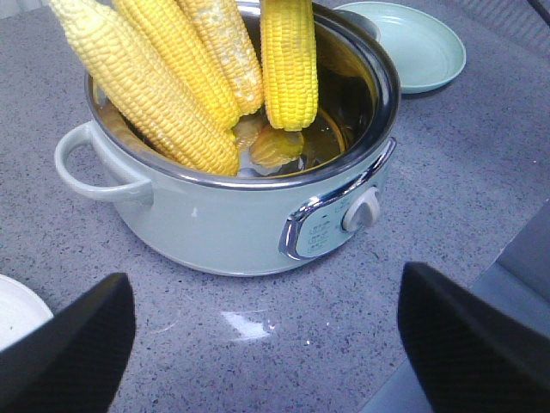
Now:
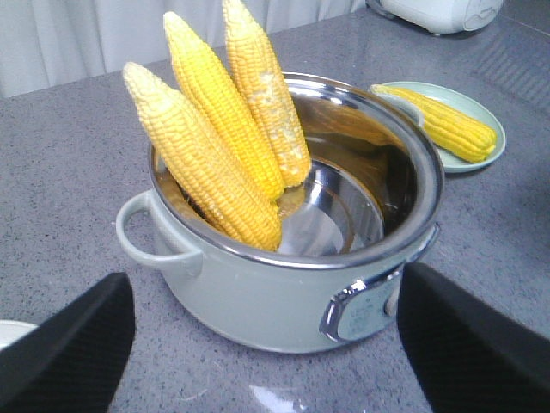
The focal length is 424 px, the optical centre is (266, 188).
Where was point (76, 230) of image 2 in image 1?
[24, 174]
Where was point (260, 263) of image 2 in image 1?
[212, 187]
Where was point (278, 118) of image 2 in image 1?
[227, 39]
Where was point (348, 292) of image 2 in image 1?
[304, 209]
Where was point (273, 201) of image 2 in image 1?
[228, 129]
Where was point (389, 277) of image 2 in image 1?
[345, 192]
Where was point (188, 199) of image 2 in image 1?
[134, 129]
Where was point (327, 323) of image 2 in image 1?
[286, 242]
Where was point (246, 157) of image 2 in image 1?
[195, 83]
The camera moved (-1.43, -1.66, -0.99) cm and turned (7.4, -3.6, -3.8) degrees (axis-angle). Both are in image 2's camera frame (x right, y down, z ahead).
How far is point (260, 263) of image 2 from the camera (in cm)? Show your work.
In image 1: (212, 187)
Lens distortion: small
With the camera's turn undone = (212, 187) rotated by (-7.4, 3.6, 3.8) degrees = (237, 239)
Disparity in y = 239 - 263 = -24 px
Pixels from centre = 239 - 188 = 51 px
Depth = (focal length × move down - pixels from centre × move ahead) / disparity = (424 × (-1.66) - 51 × (-0.99)) / (-24) = (-703.84 - (-50.49)) / (-24) = -653.35 / (-24) = 27.2 cm
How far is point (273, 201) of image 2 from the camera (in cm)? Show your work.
In image 1: (228, 129)
Lens distortion: small
With the camera's turn undone = (228, 129) rotated by (-7.4, 3.6, 3.8) degrees = (257, 183)
Disparity in y = 183 - 201 = -18 px
Pixels from centre = 183 - 188 = -5 px
Depth = (focal length × move down - pixels from centre × move ahead) / disparity = (424 × (-1.66) - (-5) × (-0.99)) / (-18) = (-703.84 - 4.95) / (-18) = -708.79 / (-18) = 39.4 cm
